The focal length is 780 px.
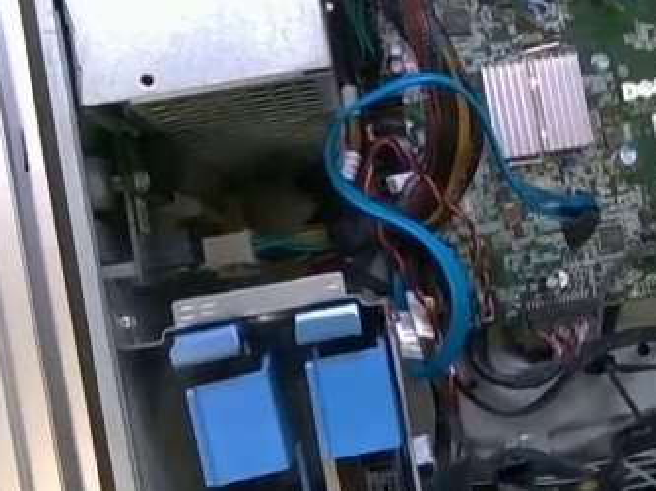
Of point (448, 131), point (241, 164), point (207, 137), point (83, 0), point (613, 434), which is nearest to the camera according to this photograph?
point (83, 0)

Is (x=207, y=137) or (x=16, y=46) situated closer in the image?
(x=207, y=137)

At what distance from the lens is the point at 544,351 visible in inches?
13.20

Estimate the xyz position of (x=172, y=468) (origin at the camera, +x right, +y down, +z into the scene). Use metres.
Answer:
(-0.043, 0.062, 0.223)

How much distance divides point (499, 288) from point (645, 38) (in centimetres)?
13.1

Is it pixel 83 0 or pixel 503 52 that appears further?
pixel 503 52

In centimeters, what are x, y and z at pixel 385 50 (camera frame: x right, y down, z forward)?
(2.4, -8.0, 32.1)

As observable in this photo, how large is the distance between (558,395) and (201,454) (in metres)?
0.20

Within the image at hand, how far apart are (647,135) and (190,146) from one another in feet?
0.67

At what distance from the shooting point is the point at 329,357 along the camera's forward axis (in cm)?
20.2

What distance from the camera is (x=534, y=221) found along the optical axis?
1.103 ft

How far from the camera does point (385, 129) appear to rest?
12.57 inches

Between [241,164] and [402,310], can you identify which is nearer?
[402,310]

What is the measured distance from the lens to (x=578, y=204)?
0.33m

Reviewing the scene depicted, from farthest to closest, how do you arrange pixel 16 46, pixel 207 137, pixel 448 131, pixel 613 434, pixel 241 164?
pixel 16 46 → pixel 613 434 → pixel 241 164 → pixel 448 131 → pixel 207 137

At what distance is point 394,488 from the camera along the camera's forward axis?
20.4cm

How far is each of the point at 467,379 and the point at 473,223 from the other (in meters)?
0.07

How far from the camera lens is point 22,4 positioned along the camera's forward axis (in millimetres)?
196

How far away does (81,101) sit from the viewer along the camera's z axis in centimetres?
19.8

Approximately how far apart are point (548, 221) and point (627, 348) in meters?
0.07

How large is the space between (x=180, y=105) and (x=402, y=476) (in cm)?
11.3

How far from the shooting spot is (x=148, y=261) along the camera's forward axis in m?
0.22

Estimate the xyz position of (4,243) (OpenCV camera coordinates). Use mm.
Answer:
(-142, -1, 363)
